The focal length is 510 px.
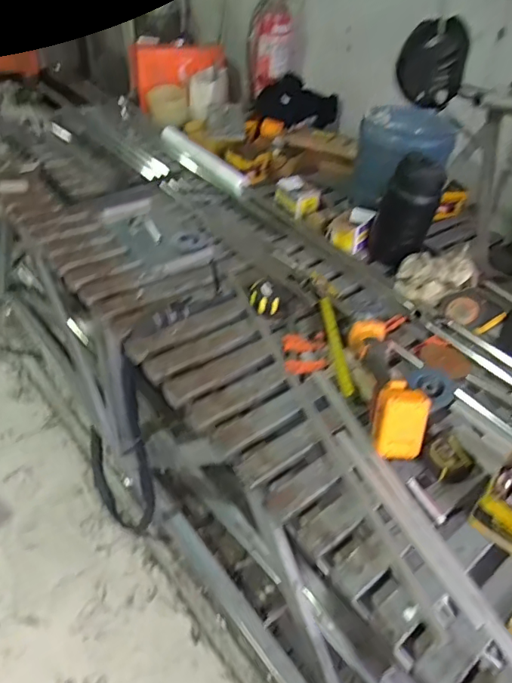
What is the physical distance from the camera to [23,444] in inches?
72.85

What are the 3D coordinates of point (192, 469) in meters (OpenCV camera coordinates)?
(-0.207, 0.416, 1.653)

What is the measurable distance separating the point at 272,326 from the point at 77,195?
81.6cm

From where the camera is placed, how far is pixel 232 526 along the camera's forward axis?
1.528 metres

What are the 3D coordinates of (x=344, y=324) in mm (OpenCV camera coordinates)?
(200, -38, 1149)

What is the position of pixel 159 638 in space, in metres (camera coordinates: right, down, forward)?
(-0.269, 0.829, 1.423)

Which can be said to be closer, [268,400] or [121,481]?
[268,400]

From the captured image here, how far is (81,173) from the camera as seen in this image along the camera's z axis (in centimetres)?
164.1

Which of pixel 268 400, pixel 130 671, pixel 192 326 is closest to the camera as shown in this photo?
pixel 268 400

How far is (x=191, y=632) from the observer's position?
4.718ft

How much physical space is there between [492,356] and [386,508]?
0.470m

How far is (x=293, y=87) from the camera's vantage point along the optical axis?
73.71 inches

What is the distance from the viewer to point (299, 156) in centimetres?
186.7

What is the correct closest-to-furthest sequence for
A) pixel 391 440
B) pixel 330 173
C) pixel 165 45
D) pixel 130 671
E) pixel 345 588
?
pixel 345 588 → pixel 391 440 → pixel 130 671 → pixel 330 173 → pixel 165 45

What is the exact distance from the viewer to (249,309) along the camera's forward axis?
3.880 ft

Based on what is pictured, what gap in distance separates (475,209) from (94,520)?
4.818 feet

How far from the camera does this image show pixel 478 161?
4.077 ft

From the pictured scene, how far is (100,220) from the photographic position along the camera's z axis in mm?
1452

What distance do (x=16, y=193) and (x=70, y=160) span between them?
0.819 feet

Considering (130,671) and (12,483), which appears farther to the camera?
(12,483)

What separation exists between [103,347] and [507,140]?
110.6 centimetres

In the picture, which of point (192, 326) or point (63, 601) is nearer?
point (192, 326)

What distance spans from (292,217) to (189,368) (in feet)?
2.210
